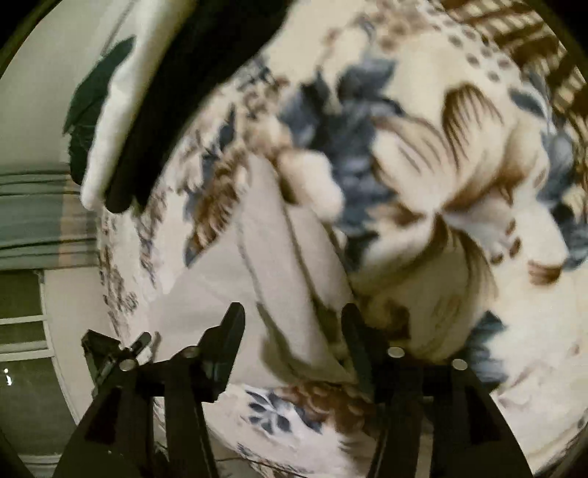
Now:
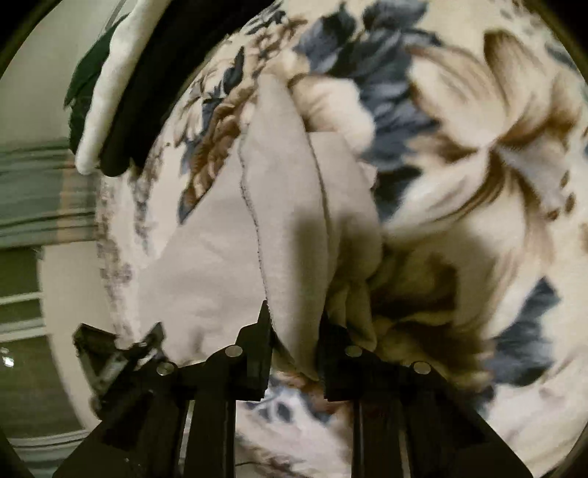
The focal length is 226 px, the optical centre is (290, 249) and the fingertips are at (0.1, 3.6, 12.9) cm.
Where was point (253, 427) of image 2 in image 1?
[260, 440]
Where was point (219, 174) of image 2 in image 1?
[221, 232]
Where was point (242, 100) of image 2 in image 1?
[236, 162]
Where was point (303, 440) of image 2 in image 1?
[302, 448]
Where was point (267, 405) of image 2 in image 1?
[269, 418]
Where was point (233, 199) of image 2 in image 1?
[232, 252]
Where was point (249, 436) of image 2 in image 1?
[256, 448]
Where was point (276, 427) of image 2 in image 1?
[278, 438]
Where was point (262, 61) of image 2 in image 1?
[251, 121]
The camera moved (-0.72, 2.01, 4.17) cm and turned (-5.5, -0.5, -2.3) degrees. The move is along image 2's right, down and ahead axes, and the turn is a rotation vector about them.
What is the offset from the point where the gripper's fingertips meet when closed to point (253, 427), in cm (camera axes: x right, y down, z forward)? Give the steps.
Match in image 1: (260, 440)
Lens distortion: too large to triangulate
Depth ≈ 21.6 cm
Right of the camera ≈ -4.7 cm
Down from the camera ≈ 22.5 cm
From the fingertips = (right, down, depth) - fingertips = (-4.7, 22.5, 21.6) - (0.1, 3.6, 12.9) = (-4.8, 18.9, 8.7) cm
Would the fingertips close on that exact spot? no
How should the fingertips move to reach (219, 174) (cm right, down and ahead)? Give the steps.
Match in image 1: (221, 232)
Lens distortion: too large to triangulate
Depth ≈ 18.5 cm
Right of the camera ≈ -6.3 cm
Down from the camera ≈ -6.6 cm
From the fingertips = (right, down, depth) - fingertips = (-6.3, -6.6, 18.5) - (0.1, 3.6, 12.9) = (-6.4, -10.2, 5.6) cm
Would the fingertips close on that exact spot? no
